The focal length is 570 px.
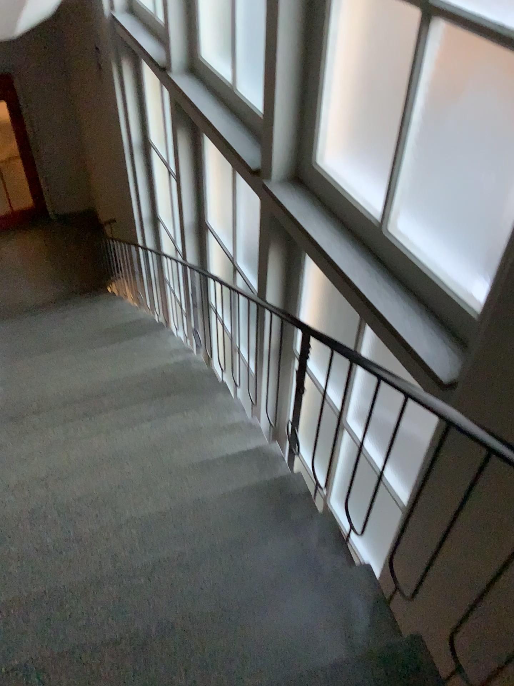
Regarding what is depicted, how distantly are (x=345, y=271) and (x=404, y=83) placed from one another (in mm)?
766

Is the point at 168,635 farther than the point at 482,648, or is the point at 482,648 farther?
the point at 482,648

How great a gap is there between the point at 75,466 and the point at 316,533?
1522 mm

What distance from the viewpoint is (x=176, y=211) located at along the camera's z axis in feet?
15.9

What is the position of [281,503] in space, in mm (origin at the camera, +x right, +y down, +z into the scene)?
(115, 766, 2590)

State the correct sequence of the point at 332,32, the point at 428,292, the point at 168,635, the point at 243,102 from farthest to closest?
the point at 243,102
the point at 332,32
the point at 428,292
the point at 168,635

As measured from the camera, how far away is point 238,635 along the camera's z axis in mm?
1836

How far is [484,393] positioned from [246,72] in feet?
8.75

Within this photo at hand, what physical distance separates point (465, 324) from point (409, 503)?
0.73 metres

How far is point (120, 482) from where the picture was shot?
2.93 metres

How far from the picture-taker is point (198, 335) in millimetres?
4793

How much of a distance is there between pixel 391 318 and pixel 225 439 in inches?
56.1

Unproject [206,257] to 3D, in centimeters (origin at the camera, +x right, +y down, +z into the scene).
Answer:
(-41, -64, 464)

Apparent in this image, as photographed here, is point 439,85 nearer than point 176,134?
Yes

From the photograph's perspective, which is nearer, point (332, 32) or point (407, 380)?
point (407, 380)

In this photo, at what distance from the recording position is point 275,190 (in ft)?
9.66

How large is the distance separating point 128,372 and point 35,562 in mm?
2458

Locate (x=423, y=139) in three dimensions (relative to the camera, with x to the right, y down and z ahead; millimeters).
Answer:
(607, -713, 2062)

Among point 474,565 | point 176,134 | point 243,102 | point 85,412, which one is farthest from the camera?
point 176,134

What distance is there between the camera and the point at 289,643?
1.80 meters

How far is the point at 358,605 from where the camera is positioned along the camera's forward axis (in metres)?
1.92

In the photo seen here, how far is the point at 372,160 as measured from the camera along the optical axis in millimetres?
2377

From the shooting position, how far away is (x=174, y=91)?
410cm
